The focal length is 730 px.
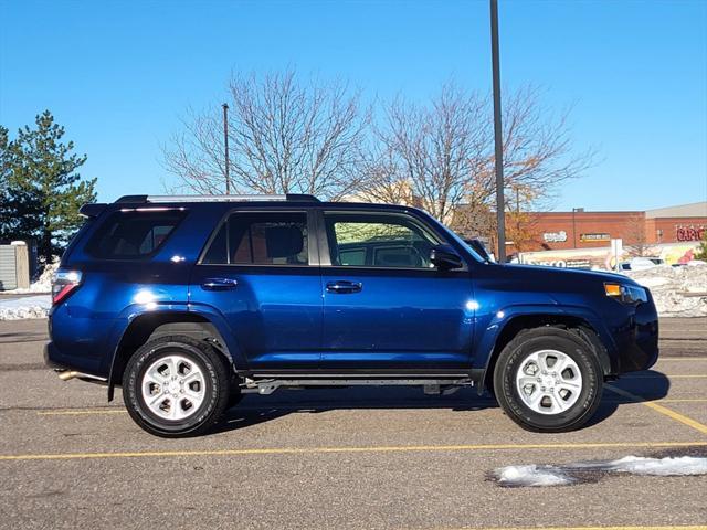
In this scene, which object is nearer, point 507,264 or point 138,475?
point 138,475

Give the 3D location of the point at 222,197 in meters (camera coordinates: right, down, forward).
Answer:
(-1.14, -0.59, 6.39)

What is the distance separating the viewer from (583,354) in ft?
19.4

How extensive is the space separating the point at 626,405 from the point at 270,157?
58.1 ft

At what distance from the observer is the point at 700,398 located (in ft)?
23.7

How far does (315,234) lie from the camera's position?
6109mm

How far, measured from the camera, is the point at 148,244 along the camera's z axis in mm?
6137

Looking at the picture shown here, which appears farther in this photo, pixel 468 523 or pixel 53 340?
pixel 53 340

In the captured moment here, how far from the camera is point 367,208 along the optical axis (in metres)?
6.30

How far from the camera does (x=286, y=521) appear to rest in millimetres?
4020

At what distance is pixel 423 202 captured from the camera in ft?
74.1

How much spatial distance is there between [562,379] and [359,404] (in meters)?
2.14

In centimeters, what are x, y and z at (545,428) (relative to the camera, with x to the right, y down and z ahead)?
(154, 132, 589)

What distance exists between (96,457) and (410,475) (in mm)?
2325

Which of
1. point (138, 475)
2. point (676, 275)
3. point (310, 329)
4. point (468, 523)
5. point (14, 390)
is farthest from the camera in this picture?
point (676, 275)

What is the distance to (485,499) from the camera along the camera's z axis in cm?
432

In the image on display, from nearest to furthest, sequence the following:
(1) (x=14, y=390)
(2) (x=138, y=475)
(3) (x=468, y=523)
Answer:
1. (3) (x=468, y=523)
2. (2) (x=138, y=475)
3. (1) (x=14, y=390)

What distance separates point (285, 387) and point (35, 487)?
6.67 ft

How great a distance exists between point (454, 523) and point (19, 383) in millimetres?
6589

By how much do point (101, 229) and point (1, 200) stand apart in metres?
46.0

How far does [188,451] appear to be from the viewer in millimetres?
5539

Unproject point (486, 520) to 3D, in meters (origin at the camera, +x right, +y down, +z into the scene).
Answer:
(0.72, 1.39, 3.98)

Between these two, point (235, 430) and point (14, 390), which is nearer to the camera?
point (235, 430)
